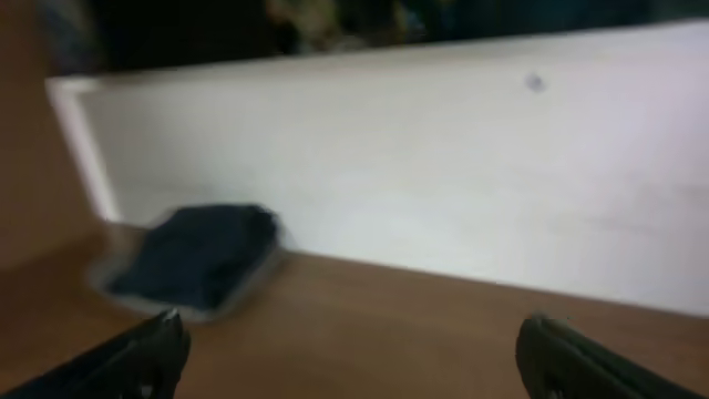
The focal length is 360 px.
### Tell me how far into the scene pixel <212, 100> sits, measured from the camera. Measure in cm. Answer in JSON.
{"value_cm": 71.8}

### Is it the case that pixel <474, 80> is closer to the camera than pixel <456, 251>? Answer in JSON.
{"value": true}

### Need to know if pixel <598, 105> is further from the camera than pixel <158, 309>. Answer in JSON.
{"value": false}

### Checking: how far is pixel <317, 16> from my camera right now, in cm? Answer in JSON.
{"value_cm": 61.6}

